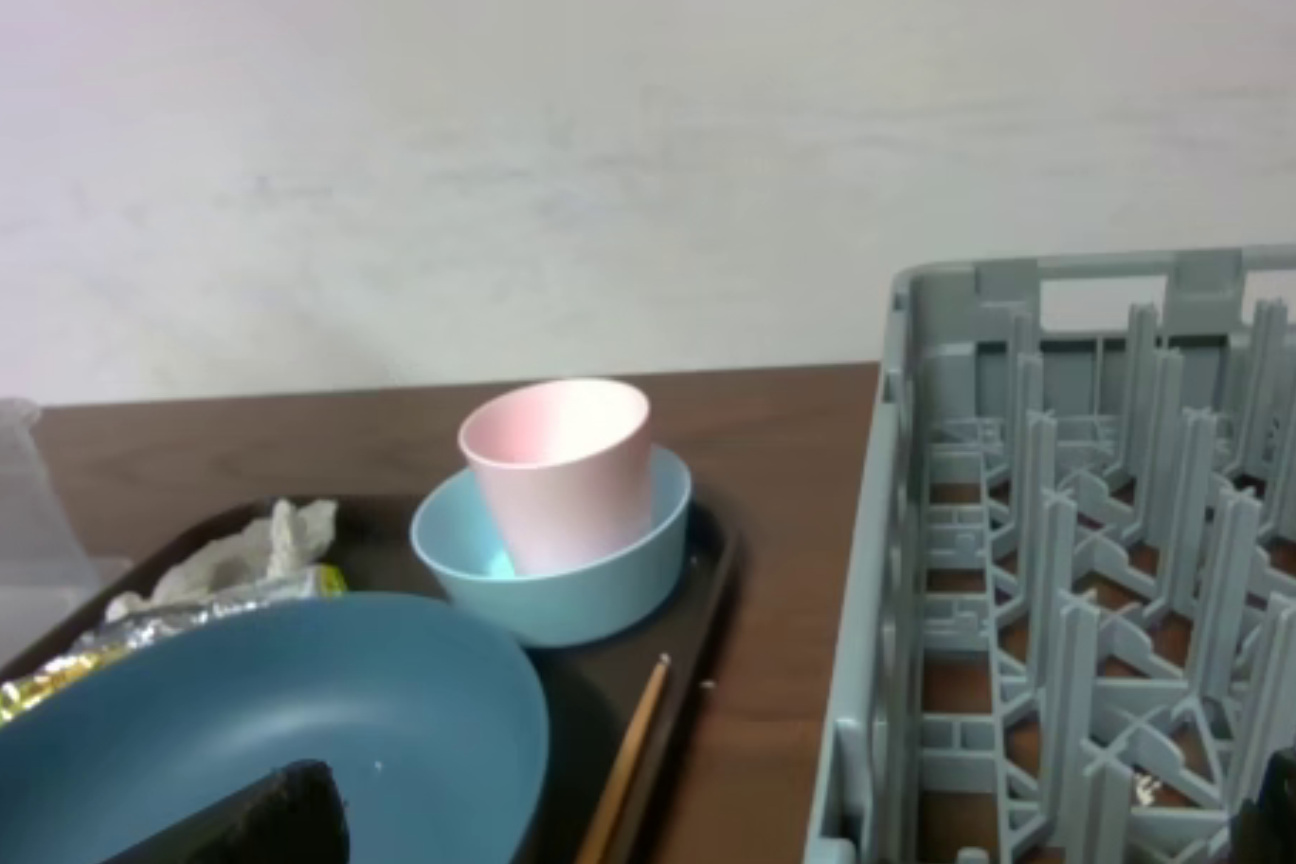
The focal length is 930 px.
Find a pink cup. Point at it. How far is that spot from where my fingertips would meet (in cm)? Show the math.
Where the fingertips would meet: pixel (777, 841), depth: about 9.5 cm
Pink cup: pixel (595, 507), depth: about 35.5 cm
Forward = object depth - fingertip depth = 35.5 - 9.5 = 26.0 cm
Right of the fingertips: about -7.0 cm
Down from the fingertips: about -3.3 cm
Straight-line distance = sqrt(forward^2 + right^2 + down^2) = sqrt(26.0^2 + (-7.0)^2 + (-3.3)^2) = 27.1 cm
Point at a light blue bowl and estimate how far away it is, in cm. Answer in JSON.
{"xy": [569, 606], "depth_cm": 36.0}
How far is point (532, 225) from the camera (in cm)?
59.0
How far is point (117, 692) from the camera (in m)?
0.302
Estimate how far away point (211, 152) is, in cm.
58.4
